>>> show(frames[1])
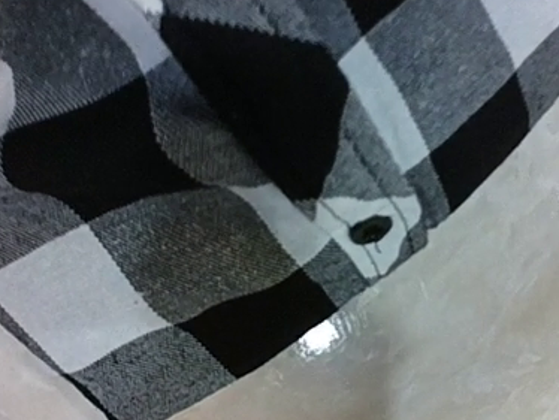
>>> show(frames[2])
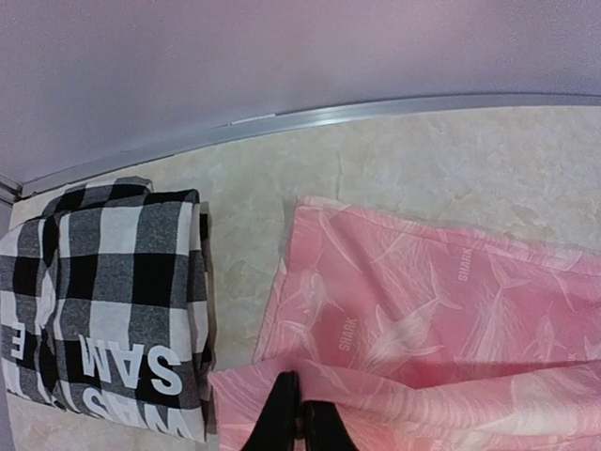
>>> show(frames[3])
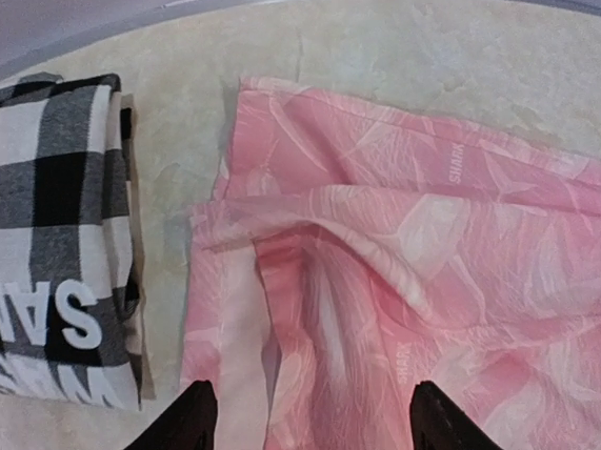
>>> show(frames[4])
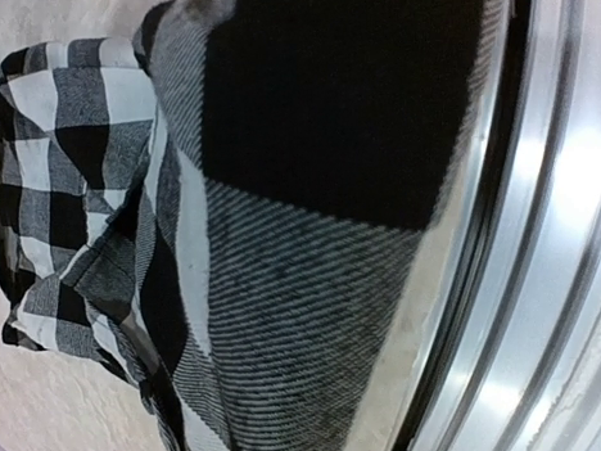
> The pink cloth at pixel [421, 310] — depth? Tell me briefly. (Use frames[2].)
About 21.6 centimetres from the camera.
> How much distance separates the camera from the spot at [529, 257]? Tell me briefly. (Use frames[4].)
16.6 centimetres from the camera.
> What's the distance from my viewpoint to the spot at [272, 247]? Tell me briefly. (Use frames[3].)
Estimated at 20.0 centimetres.
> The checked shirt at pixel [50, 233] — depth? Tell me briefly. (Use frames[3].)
15.5 centimetres.
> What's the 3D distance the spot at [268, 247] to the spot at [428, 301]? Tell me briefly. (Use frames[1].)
About 9.6 centimetres, straight-line.
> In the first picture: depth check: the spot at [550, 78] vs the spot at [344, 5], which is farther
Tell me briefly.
The spot at [550, 78].
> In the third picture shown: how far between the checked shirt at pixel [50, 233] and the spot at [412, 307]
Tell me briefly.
Somewhere around 20.0 centimetres.
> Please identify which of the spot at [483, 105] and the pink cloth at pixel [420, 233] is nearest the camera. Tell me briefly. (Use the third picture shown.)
Looks like the pink cloth at pixel [420, 233].
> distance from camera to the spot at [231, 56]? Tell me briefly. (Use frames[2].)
22.3 centimetres, roughly.
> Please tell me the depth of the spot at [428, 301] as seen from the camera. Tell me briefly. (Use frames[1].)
That's 20.0 centimetres.
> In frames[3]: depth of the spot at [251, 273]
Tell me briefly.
Estimated at 20.0 centimetres.
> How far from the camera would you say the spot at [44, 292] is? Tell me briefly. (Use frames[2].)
21.9 centimetres from the camera.
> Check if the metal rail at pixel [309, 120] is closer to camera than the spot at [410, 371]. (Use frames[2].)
no
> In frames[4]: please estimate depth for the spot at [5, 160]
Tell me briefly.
That's 28.8 centimetres.
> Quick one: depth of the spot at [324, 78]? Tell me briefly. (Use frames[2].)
That's 25.8 centimetres.
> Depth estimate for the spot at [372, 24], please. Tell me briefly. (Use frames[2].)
That's 20.3 centimetres.
